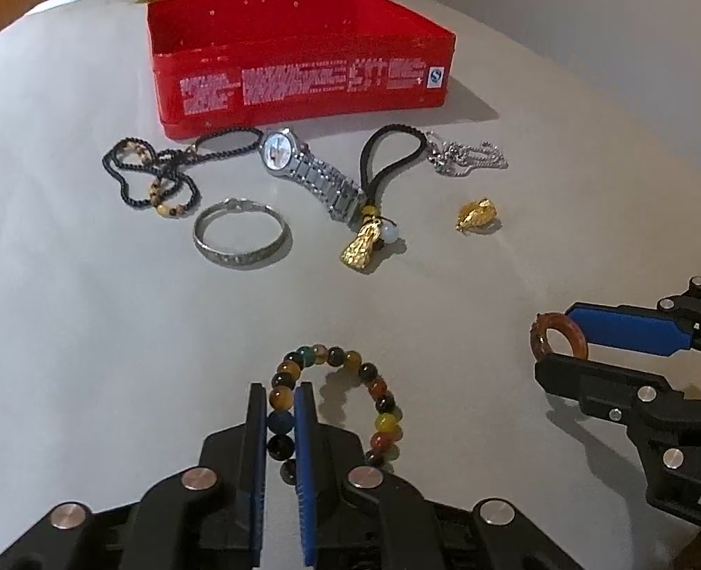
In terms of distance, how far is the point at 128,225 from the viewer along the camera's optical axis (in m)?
0.216

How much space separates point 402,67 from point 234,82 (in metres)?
0.137

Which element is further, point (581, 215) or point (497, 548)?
point (581, 215)

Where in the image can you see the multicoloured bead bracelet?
[349,397]

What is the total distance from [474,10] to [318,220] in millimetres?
1528

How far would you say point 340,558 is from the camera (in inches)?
2.64

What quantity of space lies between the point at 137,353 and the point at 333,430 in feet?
0.359

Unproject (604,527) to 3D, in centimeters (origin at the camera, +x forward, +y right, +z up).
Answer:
(13.8, 11.5, -10.2)

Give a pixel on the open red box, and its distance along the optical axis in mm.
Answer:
(301,87), 293 mm

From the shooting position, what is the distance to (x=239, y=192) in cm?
24.5

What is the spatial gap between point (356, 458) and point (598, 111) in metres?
0.535

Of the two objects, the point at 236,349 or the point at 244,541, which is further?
the point at 236,349

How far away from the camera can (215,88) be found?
26.5 centimetres

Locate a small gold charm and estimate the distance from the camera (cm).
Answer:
(478, 214), 24.5 cm

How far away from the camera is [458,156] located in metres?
0.297

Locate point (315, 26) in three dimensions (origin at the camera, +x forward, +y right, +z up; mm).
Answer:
(455, -32, 318)

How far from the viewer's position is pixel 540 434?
16.5cm

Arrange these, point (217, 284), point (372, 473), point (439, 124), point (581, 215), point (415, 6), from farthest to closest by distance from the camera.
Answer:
point (415, 6), point (439, 124), point (581, 215), point (217, 284), point (372, 473)

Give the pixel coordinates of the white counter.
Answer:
(2, 334)

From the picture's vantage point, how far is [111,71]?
367 mm

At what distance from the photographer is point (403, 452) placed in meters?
0.155
